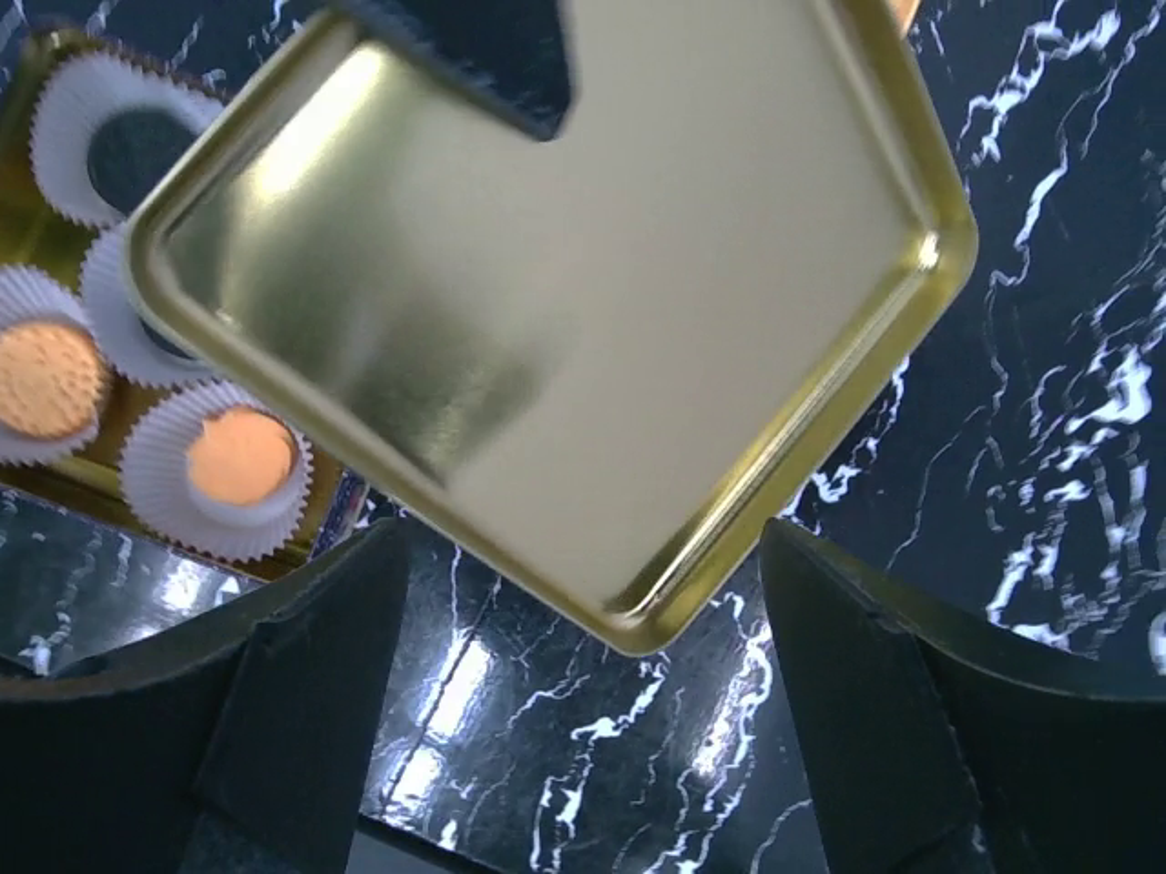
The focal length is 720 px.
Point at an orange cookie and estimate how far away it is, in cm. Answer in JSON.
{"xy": [55, 377], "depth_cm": 28.3}
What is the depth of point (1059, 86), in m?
0.372
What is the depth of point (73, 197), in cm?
28.6
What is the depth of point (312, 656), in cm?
9.9
